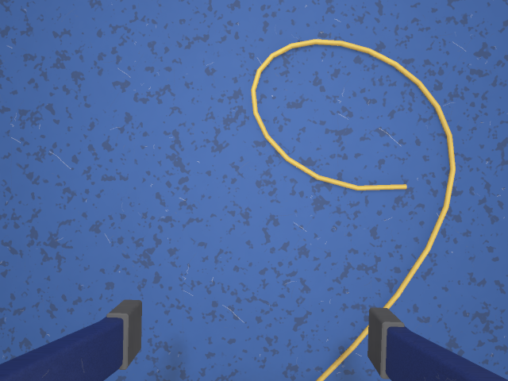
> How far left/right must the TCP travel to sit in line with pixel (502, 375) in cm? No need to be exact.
17 right
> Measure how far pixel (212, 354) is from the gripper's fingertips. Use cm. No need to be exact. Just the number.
11
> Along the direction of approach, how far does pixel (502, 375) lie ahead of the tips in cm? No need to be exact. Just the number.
9
